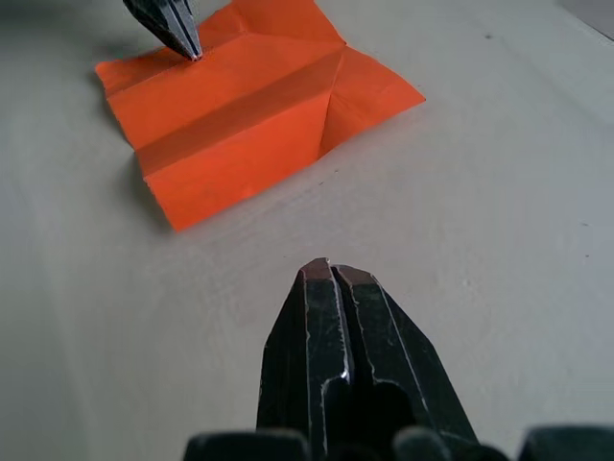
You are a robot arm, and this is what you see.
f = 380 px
Of the point at <205, 193> and the point at <245, 18>, the lower depth value goes to the point at <205, 193>.
The image puts the point at <389, 109> at a depth of 189 mm.
When the point at <178, 167> and the point at <49, 218> are compared by distance to the camera, the closer is the point at <178, 167>.
From the viewpoint of this photo, the point at <578, 290> is 157 mm away.
